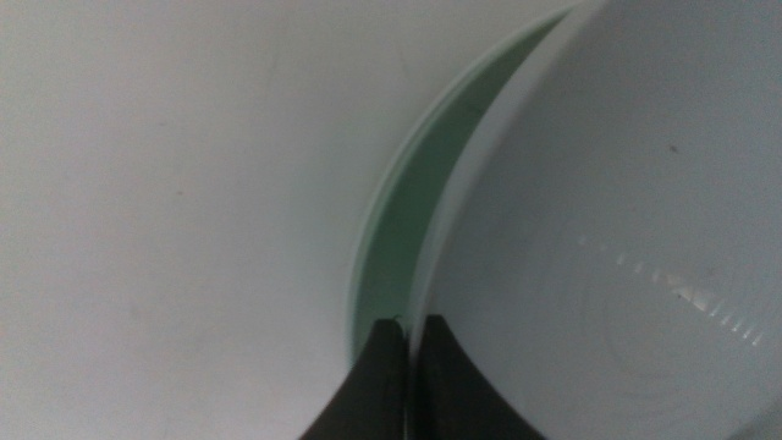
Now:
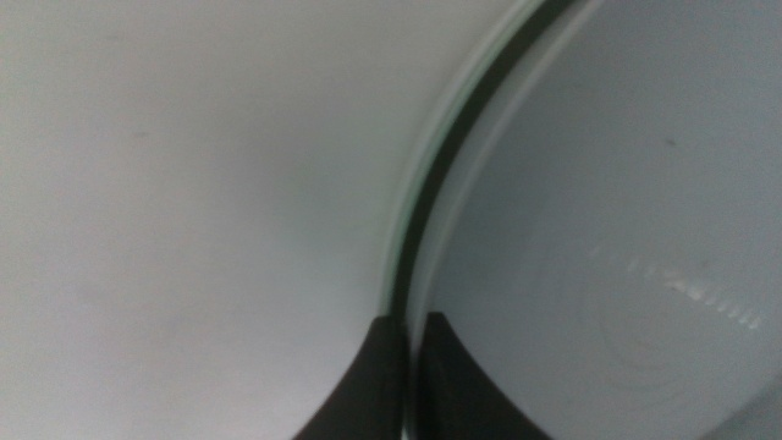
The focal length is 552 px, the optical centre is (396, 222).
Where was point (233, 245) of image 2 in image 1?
[255, 281]
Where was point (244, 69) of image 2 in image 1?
[270, 149]
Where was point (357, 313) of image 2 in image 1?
[350, 340]
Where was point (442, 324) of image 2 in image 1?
on the gripper
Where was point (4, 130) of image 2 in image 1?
[93, 192]
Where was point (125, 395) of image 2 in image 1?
[163, 400]
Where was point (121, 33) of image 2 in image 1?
[183, 125]
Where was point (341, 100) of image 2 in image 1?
[341, 172]
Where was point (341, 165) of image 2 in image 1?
[340, 221]
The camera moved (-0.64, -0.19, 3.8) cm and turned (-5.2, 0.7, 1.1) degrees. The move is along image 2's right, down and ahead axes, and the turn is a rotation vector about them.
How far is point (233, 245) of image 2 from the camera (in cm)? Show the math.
Match in image 1: (255, 281)
Lens distortion: small
Corrected for the turn = (255, 281) rotated by (5.2, -0.7, -1.1) degrees = (249, 234)
Parallax in x = 249 - 233 = 16 px
Pixels from centre = 249 - 396 = -147 px
Depth = (focal length · move right - pixels from centre · move ahead) / parallax = (552 · (-0.64) - (-147) · 3.8) / 16 = (-353.28 - (-558.6)) / 16 = 205.32 / 16 = 12.8 cm
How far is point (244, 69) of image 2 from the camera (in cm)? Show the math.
Match in image 1: (270, 149)
Lens distortion: small
Corrected for the turn = (270, 149) rotated by (5.2, -0.7, -1.1) degrees = (259, 100)
Parallax in y = 100 - 69 = 31 px
Pixels from centre = 100 - 222 = -122 px
Depth = (focal length · move down - pixels from centre · move ahead) / parallax = (552 · (-0.19) - (-122) · 3.8) / 31 = (-104.88 - (-463.6)) / 31 = 358.72 / 31 = 11.6 cm
